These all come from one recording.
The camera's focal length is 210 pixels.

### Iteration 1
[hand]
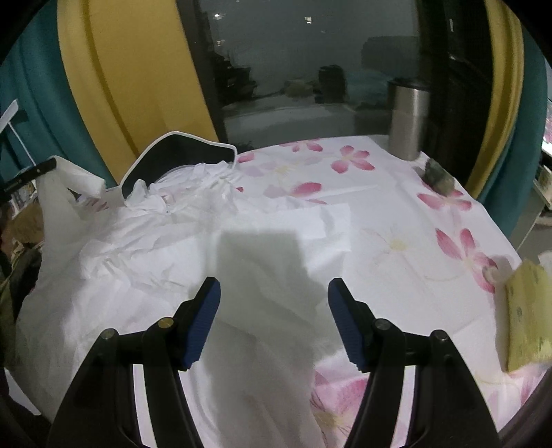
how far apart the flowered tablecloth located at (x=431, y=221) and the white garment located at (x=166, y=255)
13.8 in
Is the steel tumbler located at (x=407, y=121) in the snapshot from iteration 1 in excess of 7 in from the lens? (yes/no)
Yes
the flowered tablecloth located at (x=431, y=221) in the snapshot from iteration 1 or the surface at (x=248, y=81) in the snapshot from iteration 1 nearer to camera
The flowered tablecloth located at (x=431, y=221) in the snapshot from iteration 1

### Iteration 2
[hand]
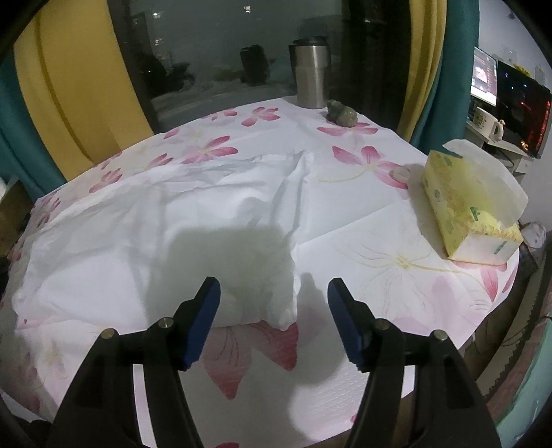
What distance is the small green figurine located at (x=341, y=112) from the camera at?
12.4 in
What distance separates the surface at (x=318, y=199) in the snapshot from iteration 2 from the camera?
8.3 in

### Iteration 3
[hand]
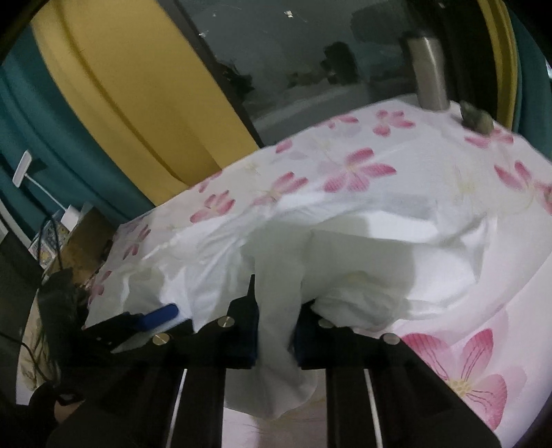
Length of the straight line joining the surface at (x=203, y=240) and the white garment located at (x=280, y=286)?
9.2 in
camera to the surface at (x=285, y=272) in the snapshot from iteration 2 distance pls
5.4 in

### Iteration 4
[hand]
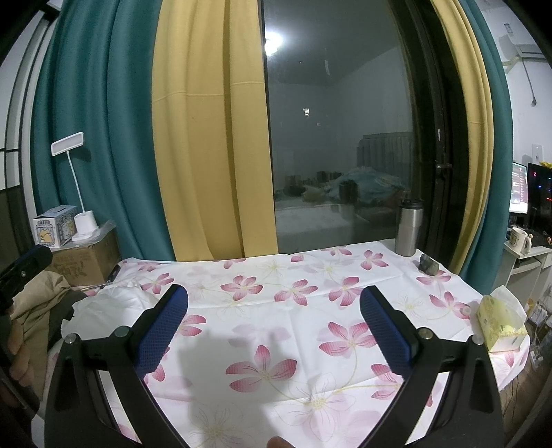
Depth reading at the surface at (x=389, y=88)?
30.9 in
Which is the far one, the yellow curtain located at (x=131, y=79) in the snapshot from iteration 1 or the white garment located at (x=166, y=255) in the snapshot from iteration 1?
The yellow curtain
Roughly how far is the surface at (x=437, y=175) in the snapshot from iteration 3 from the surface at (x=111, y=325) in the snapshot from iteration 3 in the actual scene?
16.0 in
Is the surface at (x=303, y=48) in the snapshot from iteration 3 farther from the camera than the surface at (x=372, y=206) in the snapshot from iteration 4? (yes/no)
No
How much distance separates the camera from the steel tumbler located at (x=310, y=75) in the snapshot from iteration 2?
13.6 in
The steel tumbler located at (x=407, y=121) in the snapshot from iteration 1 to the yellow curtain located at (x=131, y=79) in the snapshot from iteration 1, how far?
22.4 in
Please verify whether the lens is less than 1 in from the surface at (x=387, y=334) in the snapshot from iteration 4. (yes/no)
No
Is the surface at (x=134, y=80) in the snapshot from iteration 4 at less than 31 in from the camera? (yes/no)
Yes
